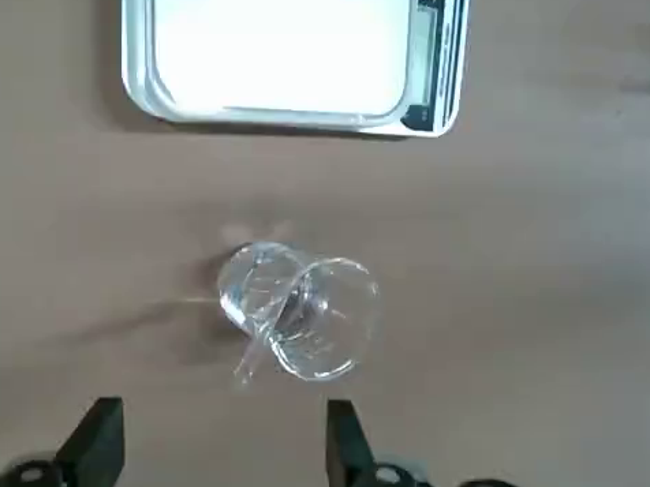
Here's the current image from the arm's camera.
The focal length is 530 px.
Do we move right or left to line up with the flat silver-grey balance at pixel column 279, row 17? right
How far is the flat silver-grey balance at pixel column 279, row 17 beyond where the jaws currently end, along the gripper axis? Roughly is fine. Write numbers in words. eleven centimetres
In the gripper frame, how far must I translate up or down so I'm aligned with the flat silver-grey balance at pixel column 279, row 17? Roughly is fine. Write numbers in words. fifteen centimetres up
